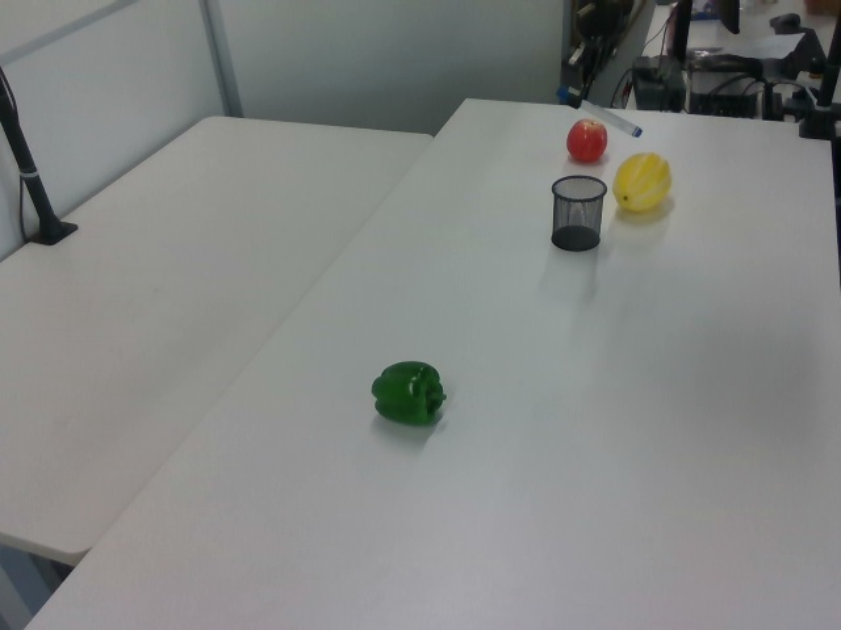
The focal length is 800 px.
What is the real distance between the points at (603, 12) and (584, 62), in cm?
8.2
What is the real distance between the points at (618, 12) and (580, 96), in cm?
14.6
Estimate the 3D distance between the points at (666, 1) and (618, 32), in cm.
15.6
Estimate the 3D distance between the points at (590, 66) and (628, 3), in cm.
9.9
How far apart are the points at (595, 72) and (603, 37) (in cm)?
8.8
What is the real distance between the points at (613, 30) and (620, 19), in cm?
1.8
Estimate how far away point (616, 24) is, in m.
1.08
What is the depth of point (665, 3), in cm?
94.3
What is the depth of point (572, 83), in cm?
115.1
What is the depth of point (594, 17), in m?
1.07
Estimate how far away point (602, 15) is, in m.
1.07
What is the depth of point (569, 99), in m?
1.19
